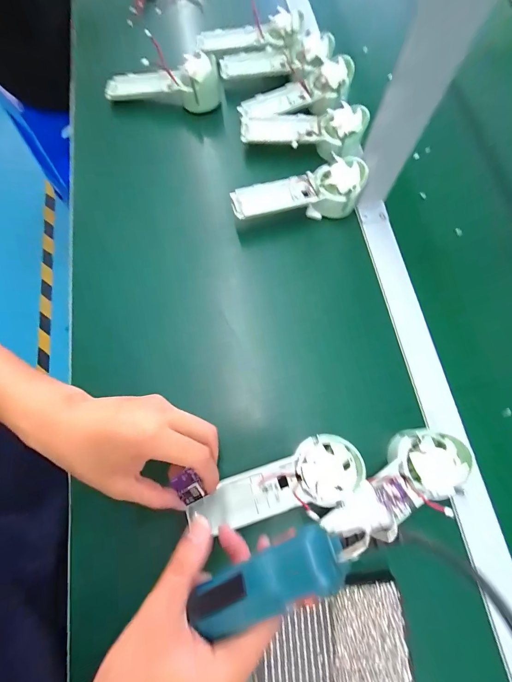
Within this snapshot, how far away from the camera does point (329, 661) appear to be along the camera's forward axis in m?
0.272

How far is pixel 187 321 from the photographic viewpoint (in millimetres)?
891

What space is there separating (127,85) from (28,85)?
548 millimetres

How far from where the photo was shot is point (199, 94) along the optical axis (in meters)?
0.460

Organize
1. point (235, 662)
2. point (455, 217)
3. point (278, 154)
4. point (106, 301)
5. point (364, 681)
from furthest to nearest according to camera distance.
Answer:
point (106, 301) > point (455, 217) > point (278, 154) > point (364, 681) > point (235, 662)

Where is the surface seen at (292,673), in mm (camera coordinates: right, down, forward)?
(33, 296, 273)

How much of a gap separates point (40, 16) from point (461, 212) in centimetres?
83.5

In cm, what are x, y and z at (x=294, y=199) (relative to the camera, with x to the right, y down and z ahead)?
(5.1, -19.0, 41.1)

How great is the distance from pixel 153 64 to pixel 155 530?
62.4cm

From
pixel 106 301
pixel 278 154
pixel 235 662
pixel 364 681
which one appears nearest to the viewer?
pixel 235 662

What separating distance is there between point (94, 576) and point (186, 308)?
66.3 centimetres

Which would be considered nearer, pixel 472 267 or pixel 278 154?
pixel 278 154

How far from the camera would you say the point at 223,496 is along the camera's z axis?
304 mm

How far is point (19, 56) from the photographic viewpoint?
692 millimetres

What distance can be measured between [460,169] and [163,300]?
702 millimetres

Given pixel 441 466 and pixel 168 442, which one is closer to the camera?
pixel 168 442

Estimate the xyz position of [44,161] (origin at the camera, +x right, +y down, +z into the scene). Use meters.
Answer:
(-0.747, -0.633, 1.077)

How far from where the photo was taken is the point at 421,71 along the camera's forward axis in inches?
12.47

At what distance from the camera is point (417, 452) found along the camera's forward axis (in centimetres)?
30.8

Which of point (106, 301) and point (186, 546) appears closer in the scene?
point (186, 546)

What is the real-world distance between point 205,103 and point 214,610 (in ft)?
2.013

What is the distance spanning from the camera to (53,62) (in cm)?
67.0

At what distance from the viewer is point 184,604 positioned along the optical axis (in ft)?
0.654
